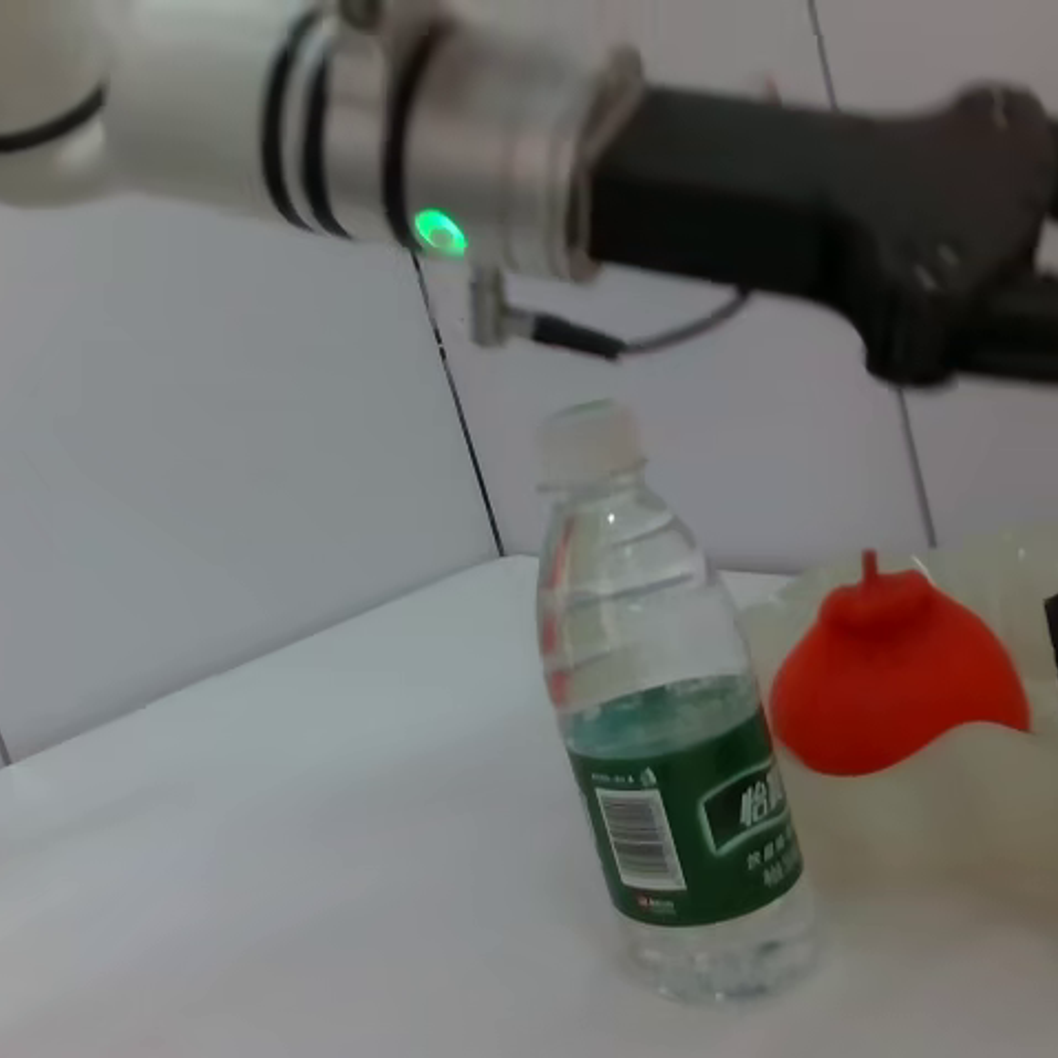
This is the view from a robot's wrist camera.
The longest measurement of the bottle is around 18.0 cm.
Side to side, the width of the bottle is about 5.8 cm.
The bottle has a depth from the camera of 37.8 cm.
Measured point to point, the bottle at column 670, row 752 and the pale fruit plate at column 944, row 807 are 9.2 cm apart.
